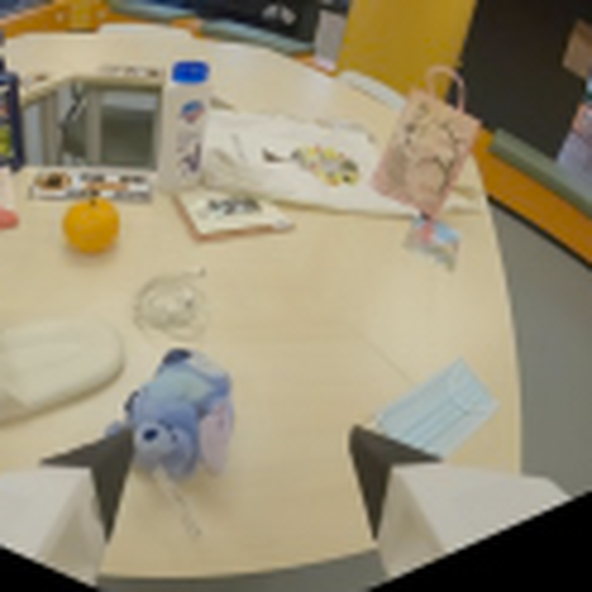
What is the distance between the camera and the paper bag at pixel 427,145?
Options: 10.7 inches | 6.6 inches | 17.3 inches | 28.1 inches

28.1 inches

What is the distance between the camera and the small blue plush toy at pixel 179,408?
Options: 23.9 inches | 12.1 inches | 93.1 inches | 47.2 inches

12.1 inches

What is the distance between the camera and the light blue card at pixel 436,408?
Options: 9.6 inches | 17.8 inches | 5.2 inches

17.8 inches

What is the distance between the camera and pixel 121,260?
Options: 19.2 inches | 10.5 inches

19.2 inches

